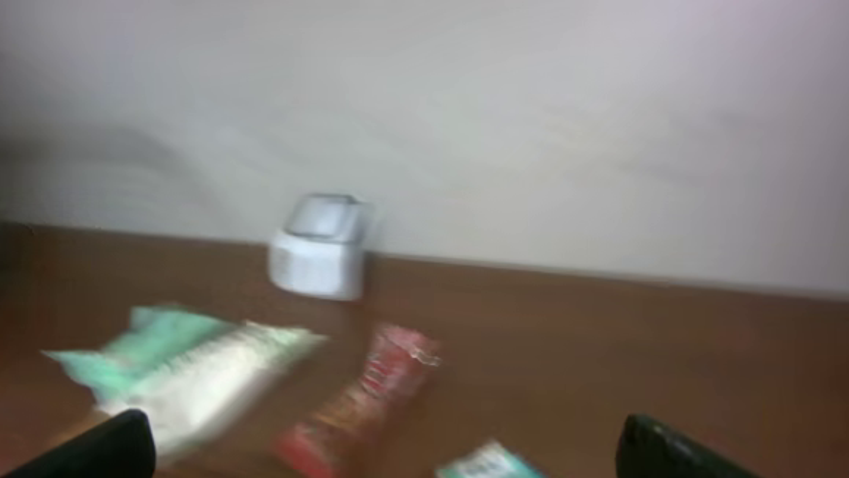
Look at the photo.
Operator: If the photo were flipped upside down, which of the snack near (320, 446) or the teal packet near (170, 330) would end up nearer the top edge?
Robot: the snack
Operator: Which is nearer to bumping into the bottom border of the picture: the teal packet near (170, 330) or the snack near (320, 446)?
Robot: the snack
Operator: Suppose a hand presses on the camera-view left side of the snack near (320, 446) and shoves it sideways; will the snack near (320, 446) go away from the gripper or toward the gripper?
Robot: toward the gripper
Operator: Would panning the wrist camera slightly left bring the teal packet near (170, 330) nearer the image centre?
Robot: yes
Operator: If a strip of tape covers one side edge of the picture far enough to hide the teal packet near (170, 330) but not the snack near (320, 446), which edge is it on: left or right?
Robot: left
